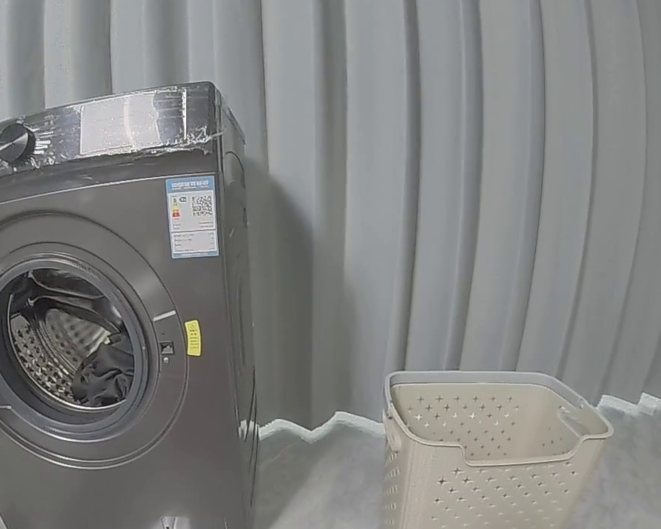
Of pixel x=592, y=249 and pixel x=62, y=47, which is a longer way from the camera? That's pixel x=592, y=249.
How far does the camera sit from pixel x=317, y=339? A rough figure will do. Maybe 111 cm.
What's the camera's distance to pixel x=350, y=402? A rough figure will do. I'd estimate 121 cm.
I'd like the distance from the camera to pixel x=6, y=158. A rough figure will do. I'd say 46 cm.
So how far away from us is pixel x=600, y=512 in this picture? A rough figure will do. It's roughly 75 cm from the lens.
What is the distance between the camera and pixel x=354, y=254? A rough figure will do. Depth: 111 cm.
